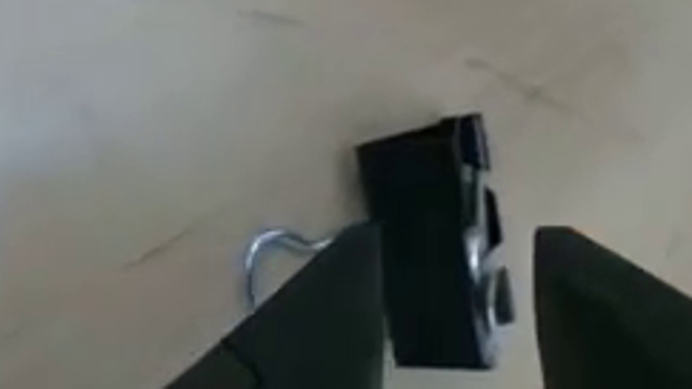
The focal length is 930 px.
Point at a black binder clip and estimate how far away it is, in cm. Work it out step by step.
Location: (433, 238)
Edges: (418, 129), (462, 371)
Size in the image = √((462 − 418)² + (371 − 129)²) = 246 px
Physical size ≈ 3.4 cm
Distance from the camera = focal length × physical size ÷ size in the image = 930 × 3.4 ÷ 246 = 12.9 cm
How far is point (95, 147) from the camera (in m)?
0.110
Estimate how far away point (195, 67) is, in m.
0.117
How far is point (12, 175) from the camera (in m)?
0.104
